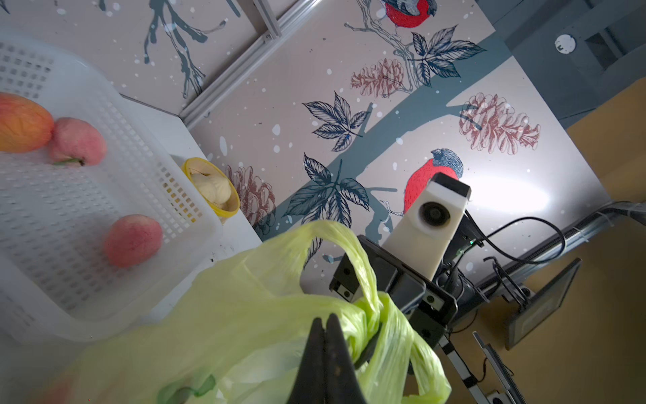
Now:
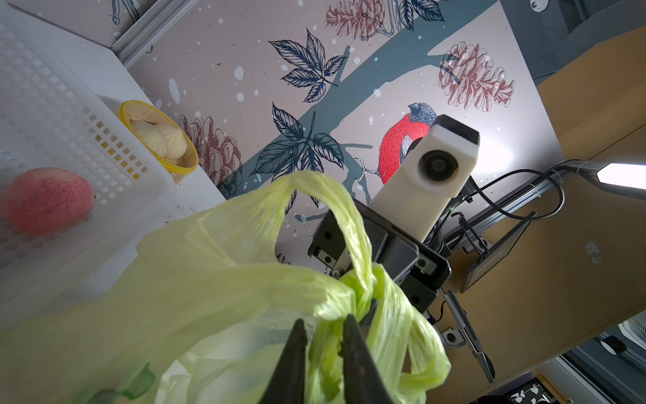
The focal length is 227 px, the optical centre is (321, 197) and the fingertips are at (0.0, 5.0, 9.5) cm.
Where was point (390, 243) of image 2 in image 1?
[399, 278]
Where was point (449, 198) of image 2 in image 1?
[448, 241]
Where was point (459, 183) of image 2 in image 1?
[453, 228]
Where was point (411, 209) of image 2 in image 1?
[417, 249]
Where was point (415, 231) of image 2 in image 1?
[422, 269]
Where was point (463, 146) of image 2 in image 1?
[452, 199]
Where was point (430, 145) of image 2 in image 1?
[426, 198]
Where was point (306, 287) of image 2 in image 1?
[325, 310]
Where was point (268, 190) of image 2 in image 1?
[295, 233]
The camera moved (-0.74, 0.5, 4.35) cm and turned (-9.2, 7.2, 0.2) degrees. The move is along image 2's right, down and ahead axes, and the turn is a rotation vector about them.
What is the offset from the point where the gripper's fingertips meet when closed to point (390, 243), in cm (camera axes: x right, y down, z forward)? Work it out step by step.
Match in image 1: (399, 278)
Lens distortion: small
Corrected for the turn = (399, 278) rotated by (9.2, -7.2, -0.2) degrees = (366, 237)
Disparity in x = 366 − 390 = -24 px
Pixels from centre = 366 − 321 = 45 px
Depth = (focal length × move right − pixels from centre × move ahead) / disparity = (227 × (-0.74) − 45 × 4.35) / (-24) = (-167.98 − 195.75) / (-24) = -363.73 / (-24) = 15.2 cm
Right of the camera ≈ 4.6 cm
Down from the camera ≈ 2.9 cm
From the fingertips = (right, down, depth) − fingertips = (4.6, 2.9, 15.2) − (0.0, 5.0, 9.5) = (4.6, -2.1, 5.7) cm
Between the fingers? no
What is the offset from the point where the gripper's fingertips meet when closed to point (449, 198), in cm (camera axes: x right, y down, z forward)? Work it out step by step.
Match in image 1: (448, 241)
Lens distortion: small
Corrected for the turn = (448, 241) rotated by (9.2, -7.2, -0.2) degrees = (411, 202)
Disparity in x = 411 − 449 = -38 px
Pixels from centre = 411 − 321 = 90 px
Depth = (focal length × move right − pixels from centre × move ahead) / disparity = (227 × (-0.74) − 90 × 4.35) / (-38) = (-167.98 − 391.5) / (-38) = -559.48 / (-38) = 14.7 cm
Right of the camera = (x − centre x) × depth / focal length = (449 − 321) × 14.7 / 227 = 8.3 cm
Down from the camera = (y − centre y) × depth / focal length = (198 − 197) × 14.7 / 227 = 0.1 cm
From the fingertips = (right, down, depth) − fingertips = (8.3, 0.1, 14.7) − (0.0, 5.0, 9.5) = (8.3, -4.9, 5.2) cm
Between the fingers? no
